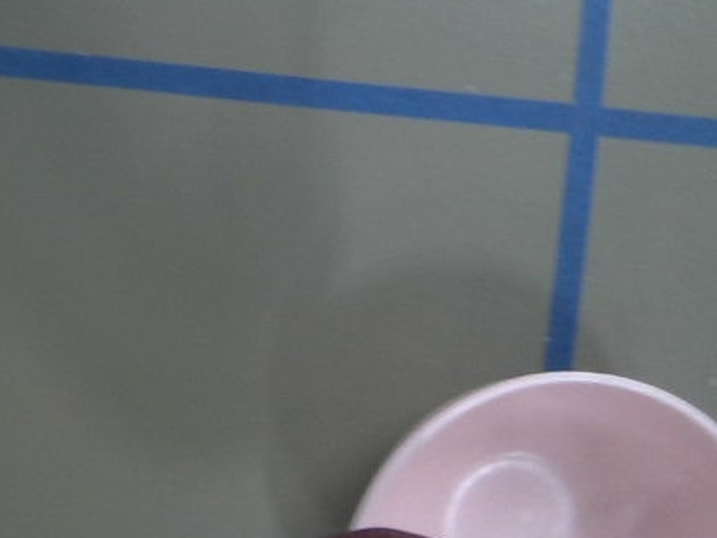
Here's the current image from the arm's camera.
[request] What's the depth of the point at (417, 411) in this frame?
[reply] Around 0.271 metres.
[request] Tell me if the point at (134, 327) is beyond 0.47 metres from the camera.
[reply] No.
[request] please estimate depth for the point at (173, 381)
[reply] Around 0.263 metres.
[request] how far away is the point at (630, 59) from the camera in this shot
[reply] Around 0.272 metres.
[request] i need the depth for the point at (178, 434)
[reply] Around 0.264 metres.
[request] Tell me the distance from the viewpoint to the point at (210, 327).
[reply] Around 0.264 metres.
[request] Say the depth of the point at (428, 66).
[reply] Around 0.267 metres.
